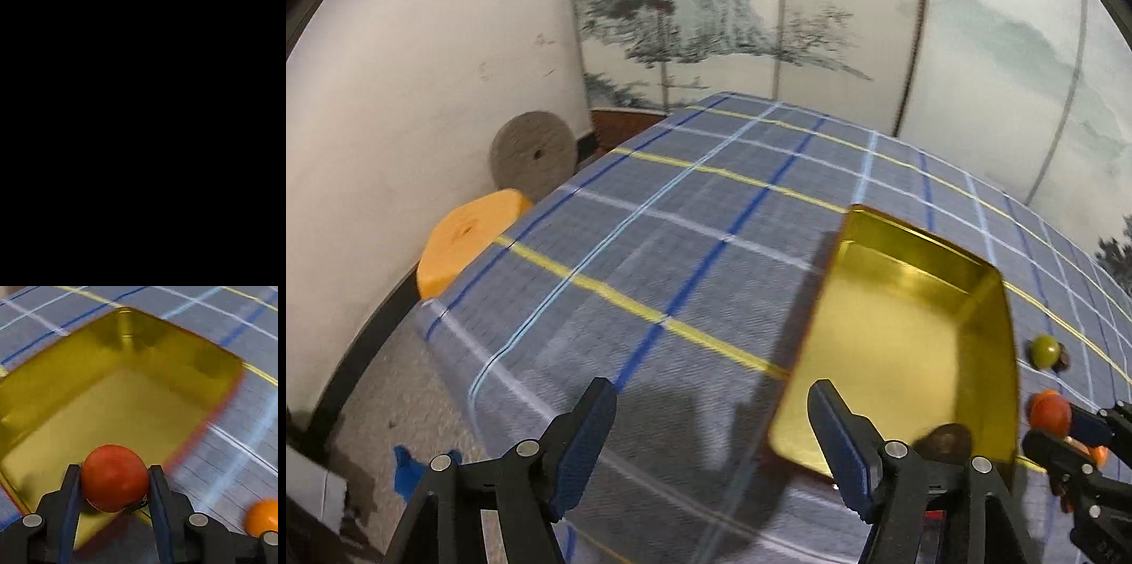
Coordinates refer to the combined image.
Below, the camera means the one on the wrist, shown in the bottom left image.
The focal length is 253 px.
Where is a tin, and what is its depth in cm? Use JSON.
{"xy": [17, 396], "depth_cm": 26.2}
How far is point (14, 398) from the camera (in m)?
0.259
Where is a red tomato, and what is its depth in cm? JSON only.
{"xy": [114, 478], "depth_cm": 10.2}
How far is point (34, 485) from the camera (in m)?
0.213
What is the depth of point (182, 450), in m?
0.172
